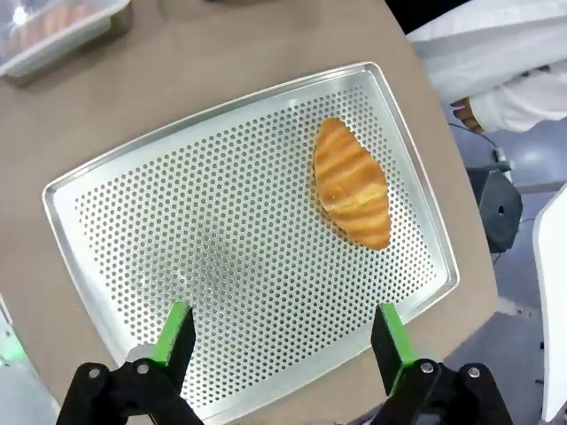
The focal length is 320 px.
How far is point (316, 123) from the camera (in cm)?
34.2
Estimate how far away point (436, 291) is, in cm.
37.7
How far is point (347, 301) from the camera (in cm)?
34.6
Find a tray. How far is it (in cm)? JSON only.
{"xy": [177, 229], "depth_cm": 30.5}
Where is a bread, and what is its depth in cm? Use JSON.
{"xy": [351, 182], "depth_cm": 30.1}
